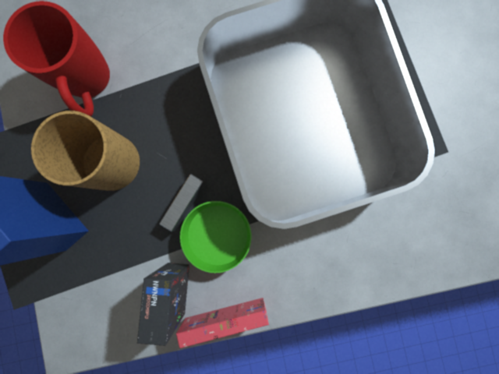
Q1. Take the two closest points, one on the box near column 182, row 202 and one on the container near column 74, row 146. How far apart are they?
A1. 2 inches

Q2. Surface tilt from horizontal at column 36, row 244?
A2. 90 deg

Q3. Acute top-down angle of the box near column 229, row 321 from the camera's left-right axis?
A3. 14 deg

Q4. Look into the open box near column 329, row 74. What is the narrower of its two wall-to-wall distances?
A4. 7 inches

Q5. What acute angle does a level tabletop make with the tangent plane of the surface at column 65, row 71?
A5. 90 deg

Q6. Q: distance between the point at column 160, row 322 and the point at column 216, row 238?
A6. 5 inches

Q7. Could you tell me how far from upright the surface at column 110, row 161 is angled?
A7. 0 deg

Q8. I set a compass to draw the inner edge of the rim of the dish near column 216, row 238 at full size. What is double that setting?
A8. 3 inches

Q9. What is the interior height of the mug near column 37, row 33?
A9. 4 inches

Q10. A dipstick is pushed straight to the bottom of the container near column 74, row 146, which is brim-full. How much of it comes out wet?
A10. 4 inches

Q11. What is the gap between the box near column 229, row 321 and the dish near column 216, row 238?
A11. 2 inches

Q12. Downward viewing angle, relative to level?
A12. 86 deg

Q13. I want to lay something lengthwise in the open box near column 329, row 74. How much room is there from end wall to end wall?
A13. 9 inches

